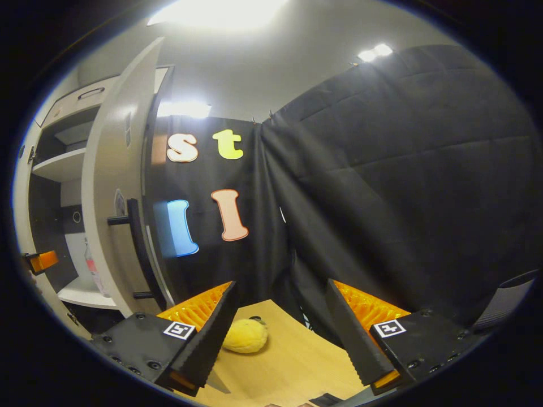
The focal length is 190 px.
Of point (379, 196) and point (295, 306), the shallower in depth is point (379, 196).
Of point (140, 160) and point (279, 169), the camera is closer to point (140, 160).
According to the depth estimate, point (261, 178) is 113.6 cm from the camera.
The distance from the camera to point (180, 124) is 89.4 cm.
